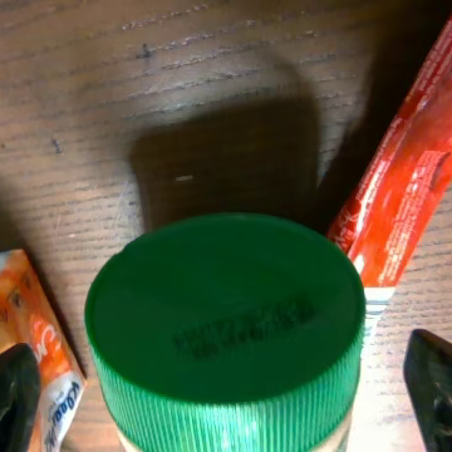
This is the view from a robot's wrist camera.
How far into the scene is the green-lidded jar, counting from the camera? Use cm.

about 9.0 cm

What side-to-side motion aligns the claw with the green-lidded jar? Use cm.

right 0.3 cm

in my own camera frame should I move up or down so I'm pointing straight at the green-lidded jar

up

